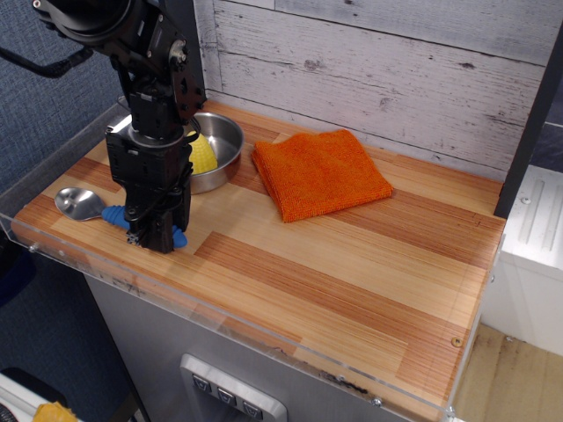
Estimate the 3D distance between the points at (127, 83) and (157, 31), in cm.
7.0
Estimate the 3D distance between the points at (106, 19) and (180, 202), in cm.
21.0
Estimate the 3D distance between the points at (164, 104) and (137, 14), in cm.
9.7
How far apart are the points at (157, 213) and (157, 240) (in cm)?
3.6
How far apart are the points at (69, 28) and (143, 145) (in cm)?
11.6
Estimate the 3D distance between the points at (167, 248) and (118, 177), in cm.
7.1
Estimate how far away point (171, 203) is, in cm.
46.3
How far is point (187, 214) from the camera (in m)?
0.471
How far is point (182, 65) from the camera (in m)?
0.355
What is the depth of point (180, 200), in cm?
45.6
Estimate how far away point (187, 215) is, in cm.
47.2
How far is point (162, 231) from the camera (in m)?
0.422
